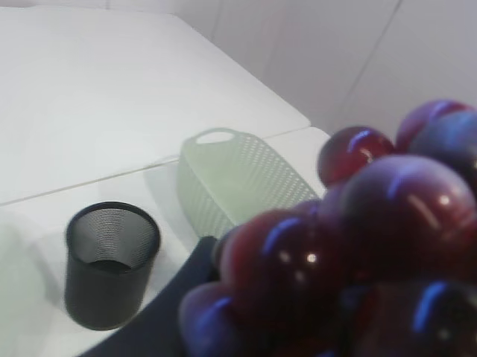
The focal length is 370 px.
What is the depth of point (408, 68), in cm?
115.7
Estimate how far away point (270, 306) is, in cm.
7.1
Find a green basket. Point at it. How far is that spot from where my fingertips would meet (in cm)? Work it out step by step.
Where the fingertips would meet: pixel (245, 262), depth ≈ 12.0 cm
Green basket: pixel (232, 178), depth ≈ 60.0 cm
Ahead = object depth - fingertip depth = 60.0 - 12.0 = 48.0 cm
Right of the fingertips ≈ -1.2 cm
Down from the fingertips ≈ -1.1 cm
Distance = √(ahead² + right² + down²) = √(48.0² + (-1.2)² + (-1.1)²) = 48.0 cm
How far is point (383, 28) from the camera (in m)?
1.19
